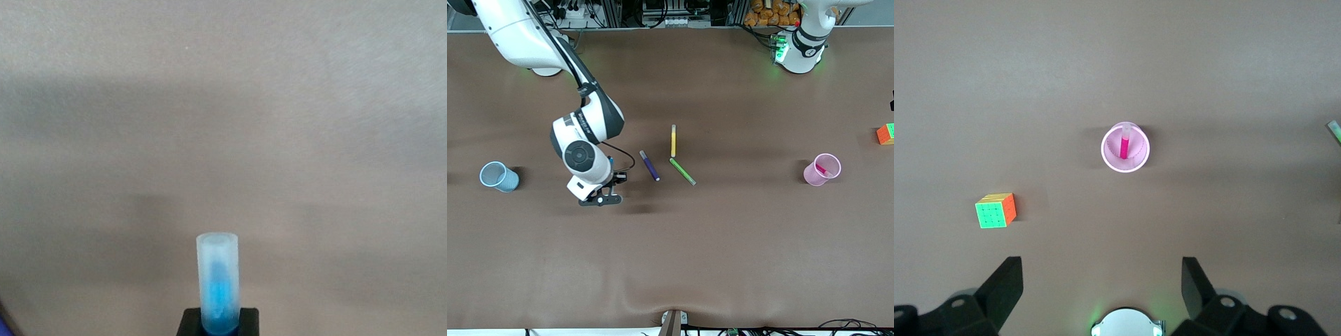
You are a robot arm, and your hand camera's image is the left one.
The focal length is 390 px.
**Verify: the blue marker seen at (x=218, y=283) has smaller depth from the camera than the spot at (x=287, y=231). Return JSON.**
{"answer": true}

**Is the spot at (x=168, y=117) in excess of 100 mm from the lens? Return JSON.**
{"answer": true}

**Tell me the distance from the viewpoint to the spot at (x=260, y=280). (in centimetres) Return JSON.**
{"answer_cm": 23.4}

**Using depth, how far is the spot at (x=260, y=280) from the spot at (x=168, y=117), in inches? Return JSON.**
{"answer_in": 4.4}

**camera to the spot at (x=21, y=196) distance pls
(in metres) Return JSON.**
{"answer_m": 0.230}

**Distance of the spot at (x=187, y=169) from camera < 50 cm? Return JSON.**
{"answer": true}

